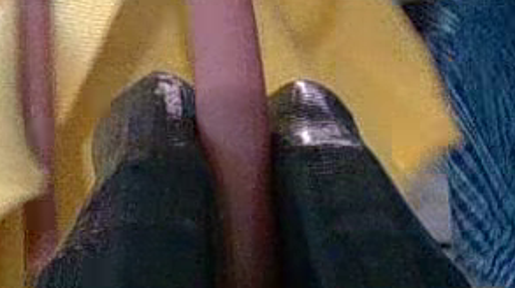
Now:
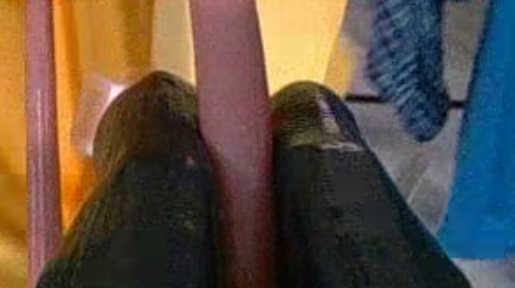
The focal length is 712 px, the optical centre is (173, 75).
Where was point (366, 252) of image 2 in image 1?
on the gripper
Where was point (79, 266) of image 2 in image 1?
on the gripper
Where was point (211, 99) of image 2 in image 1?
moved
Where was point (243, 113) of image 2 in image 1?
moved
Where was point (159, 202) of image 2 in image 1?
on the gripper
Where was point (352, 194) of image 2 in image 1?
on the gripper
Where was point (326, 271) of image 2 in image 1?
on the gripper
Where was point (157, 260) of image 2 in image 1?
on the gripper
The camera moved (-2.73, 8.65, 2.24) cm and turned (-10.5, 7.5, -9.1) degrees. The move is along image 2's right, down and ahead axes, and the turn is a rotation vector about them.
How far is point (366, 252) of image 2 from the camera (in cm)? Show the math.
Match in image 1: it moves with the camera, so can't triangulate
Depth ≈ 6.2 cm
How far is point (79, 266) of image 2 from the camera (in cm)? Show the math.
Match in image 1: it moves with the camera, so can't triangulate
Depth ≈ 6.0 cm
